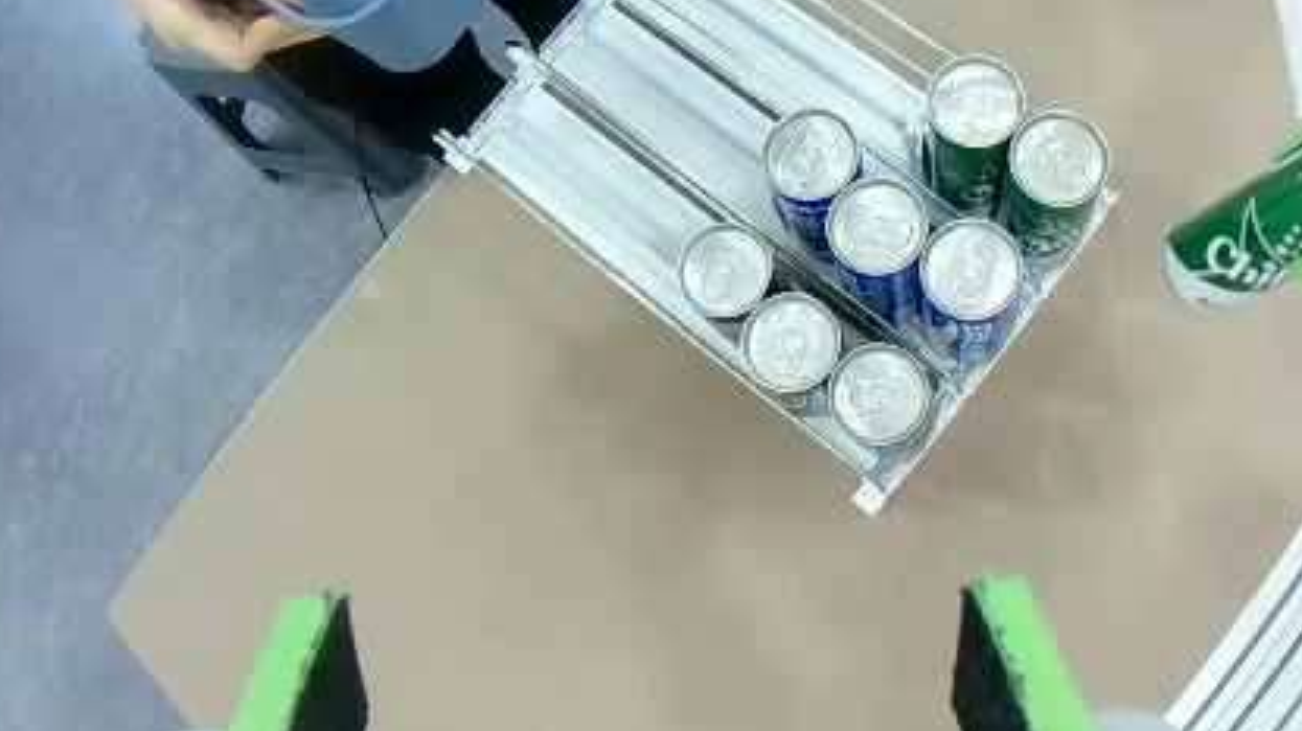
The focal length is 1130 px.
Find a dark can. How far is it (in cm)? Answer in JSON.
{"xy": [814, 145], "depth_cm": 58.1}
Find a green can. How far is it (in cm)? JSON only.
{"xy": [1231, 255], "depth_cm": 49.4}
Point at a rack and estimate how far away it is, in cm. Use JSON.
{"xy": [625, 136], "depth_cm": 76.0}
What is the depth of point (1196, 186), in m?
0.665
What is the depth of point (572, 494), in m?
0.707
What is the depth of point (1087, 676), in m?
0.609
